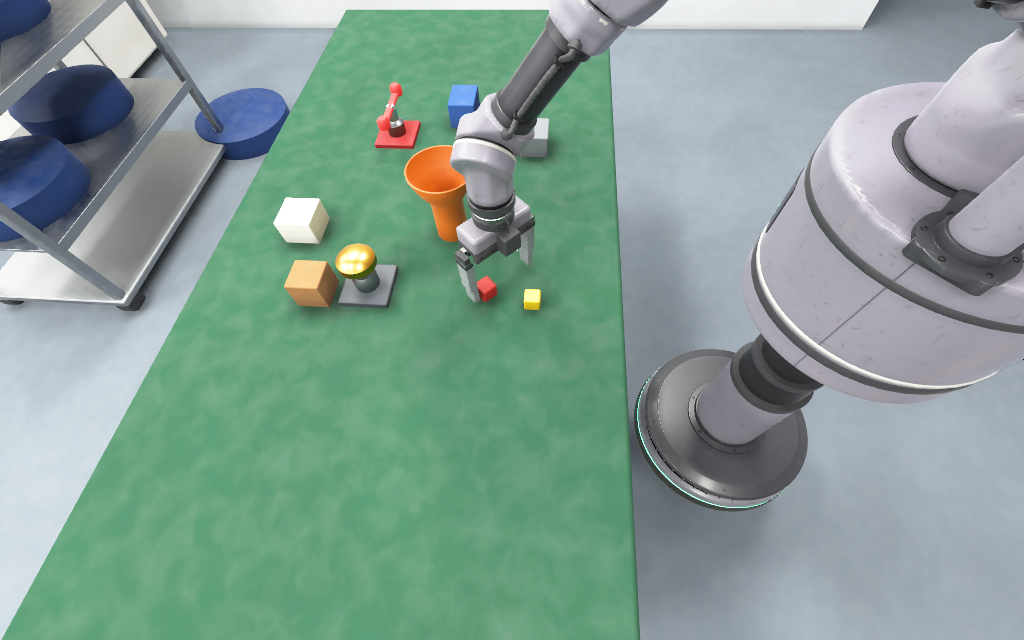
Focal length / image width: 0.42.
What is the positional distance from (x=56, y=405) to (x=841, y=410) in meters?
2.65

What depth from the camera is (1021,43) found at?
1.371 feet

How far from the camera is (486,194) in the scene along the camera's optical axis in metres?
0.59

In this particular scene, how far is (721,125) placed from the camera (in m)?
2.19

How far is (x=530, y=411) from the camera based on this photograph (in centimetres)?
68.7

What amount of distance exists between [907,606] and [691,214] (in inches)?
56.25

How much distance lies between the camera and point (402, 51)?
123.4 centimetres

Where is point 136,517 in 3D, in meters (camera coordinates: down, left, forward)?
(0.278, 0.529, 0.629)

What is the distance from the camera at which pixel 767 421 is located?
0.96 metres

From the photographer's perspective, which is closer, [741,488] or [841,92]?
[741,488]

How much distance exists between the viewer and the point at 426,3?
2.66 metres

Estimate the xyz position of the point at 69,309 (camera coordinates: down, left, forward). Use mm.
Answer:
(-41, 1747, 1763)

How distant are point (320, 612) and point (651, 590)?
3.156 ft

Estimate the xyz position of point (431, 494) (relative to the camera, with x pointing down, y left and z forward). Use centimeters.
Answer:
(24.6, 11.4, 63.0)

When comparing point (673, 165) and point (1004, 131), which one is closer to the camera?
point (1004, 131)

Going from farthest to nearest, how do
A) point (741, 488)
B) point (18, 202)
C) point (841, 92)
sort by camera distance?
1. point (841, 92)
2. point (18, 202)
3. point (741, 488)

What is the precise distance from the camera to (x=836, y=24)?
2574mm

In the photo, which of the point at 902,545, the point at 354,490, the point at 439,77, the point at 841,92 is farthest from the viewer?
the point at 841,92

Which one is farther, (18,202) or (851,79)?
(851,79)

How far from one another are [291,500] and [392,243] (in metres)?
0.48

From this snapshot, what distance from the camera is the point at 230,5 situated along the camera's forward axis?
2761mm

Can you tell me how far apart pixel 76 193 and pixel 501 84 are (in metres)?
1.54

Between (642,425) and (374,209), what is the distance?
874 mm
